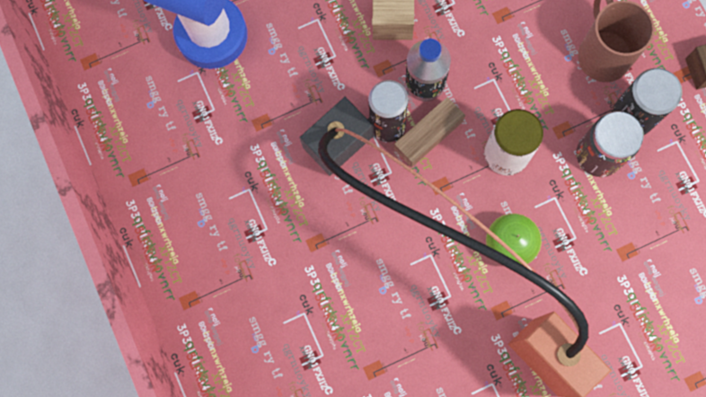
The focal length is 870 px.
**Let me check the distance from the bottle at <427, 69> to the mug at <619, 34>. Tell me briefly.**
About 0.32 meters, straight-line.

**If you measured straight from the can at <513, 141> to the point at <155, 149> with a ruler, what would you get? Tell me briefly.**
Close to 0.53 meters.

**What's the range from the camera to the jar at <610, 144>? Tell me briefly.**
I'd estimate 1.16 meters.

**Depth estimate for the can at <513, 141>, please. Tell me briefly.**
That's 1.16 meters.

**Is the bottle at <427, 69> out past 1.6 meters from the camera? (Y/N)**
N

